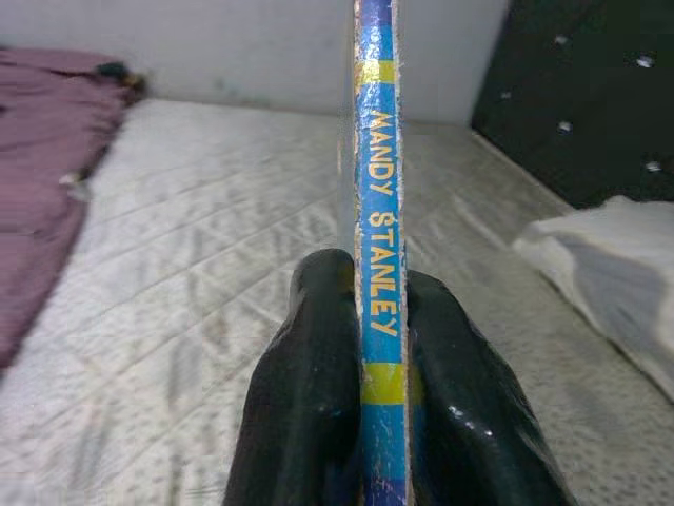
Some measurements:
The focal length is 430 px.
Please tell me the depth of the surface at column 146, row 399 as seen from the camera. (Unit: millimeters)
466 millimeters
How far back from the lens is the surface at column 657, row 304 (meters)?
0.606 meters
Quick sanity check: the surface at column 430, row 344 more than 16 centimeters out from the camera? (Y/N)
N
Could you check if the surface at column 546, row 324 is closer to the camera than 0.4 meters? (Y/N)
N
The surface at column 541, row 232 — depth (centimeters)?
81.2 centimeters
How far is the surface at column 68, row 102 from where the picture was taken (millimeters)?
980 millimeters
